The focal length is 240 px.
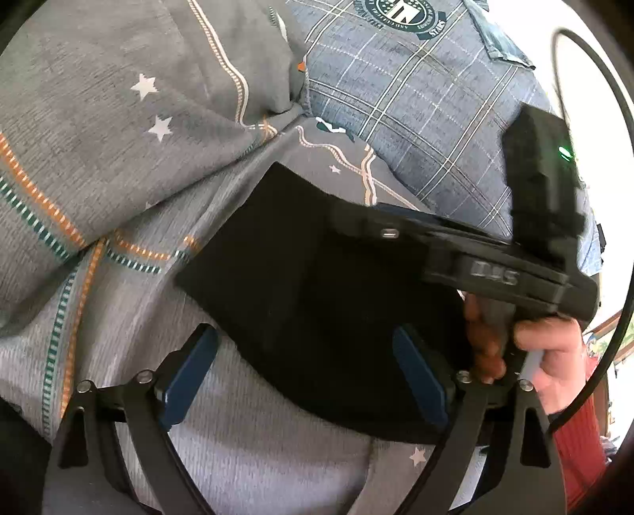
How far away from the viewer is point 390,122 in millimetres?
338

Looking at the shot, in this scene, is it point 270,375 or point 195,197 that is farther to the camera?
point 195,197

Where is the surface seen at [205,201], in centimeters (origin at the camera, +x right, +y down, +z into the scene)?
(-6.7, -3.8, 14.9)

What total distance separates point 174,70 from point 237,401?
0.655 ft

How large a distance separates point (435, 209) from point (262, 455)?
1.559 feet

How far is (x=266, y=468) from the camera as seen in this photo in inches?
3.43

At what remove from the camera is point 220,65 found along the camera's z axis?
15.3 centimetres

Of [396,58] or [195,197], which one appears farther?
[396,58]

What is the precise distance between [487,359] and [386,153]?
35.0 centimetres

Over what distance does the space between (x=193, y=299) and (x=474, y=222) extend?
51.4 centimetres

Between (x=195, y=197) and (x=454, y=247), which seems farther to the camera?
(x=195, y=197)

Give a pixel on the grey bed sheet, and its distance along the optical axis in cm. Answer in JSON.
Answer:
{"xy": [254, 448], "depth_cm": 9.1}

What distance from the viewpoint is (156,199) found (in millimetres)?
113

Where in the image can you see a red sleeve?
(579, 444)

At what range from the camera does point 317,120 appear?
0.328 m

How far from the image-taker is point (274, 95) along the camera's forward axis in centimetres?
24.8

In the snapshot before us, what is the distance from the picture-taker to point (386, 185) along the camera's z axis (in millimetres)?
320

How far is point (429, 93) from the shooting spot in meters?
0.301

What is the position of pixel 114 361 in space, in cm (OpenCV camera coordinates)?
(-8.5, 4.5, 7.6)
